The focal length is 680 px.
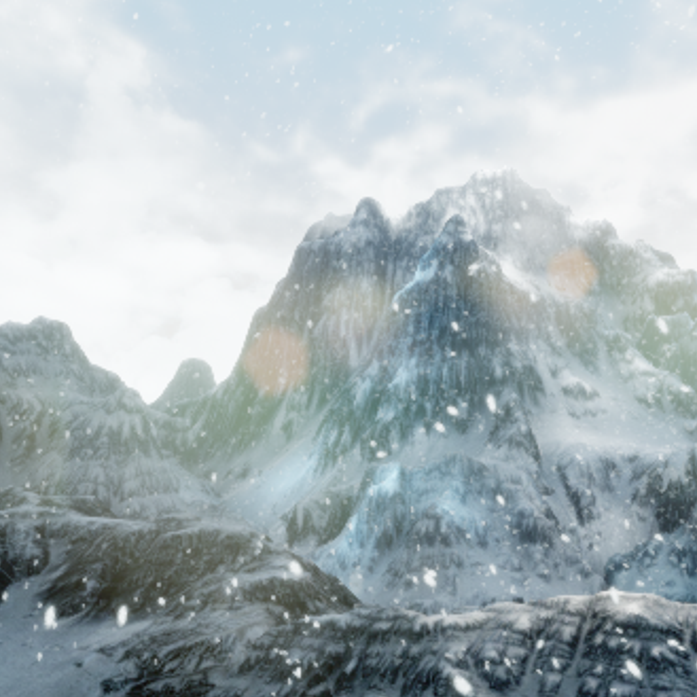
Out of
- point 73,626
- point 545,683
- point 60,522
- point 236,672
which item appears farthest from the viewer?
point 60,522

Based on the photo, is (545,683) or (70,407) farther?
(70,407)

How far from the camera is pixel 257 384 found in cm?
4706

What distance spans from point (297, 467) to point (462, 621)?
86.1 ft

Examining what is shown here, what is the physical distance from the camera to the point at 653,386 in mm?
36541

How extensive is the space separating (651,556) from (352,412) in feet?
56.3

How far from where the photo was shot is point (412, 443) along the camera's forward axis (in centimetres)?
3217

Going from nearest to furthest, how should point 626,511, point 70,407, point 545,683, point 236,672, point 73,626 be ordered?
point 545,683 → point 236,672 → point 73,626 → point 626,511 → point 70,407

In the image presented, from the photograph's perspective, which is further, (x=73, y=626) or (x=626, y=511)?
(x=626, y=511)

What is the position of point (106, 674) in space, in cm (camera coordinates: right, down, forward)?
(-382, 532, 1211)

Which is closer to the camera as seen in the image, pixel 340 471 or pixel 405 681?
pixel 405 681

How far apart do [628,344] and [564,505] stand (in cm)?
1941

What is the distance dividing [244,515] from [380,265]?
22211mm

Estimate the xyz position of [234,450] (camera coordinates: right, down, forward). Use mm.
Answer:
(-6771, 6313, 44326)

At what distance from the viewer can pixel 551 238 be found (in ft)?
166

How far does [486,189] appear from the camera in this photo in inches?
2050

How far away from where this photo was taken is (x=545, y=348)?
3793 cm

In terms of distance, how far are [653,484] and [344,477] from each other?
14.3 metres

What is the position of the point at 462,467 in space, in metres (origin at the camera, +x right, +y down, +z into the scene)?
(4.15, 4.17, 23.72)

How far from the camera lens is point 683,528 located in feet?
72.0

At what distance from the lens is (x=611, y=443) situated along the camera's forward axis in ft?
98.6

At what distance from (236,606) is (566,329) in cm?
3154

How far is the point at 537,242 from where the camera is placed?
49.8m
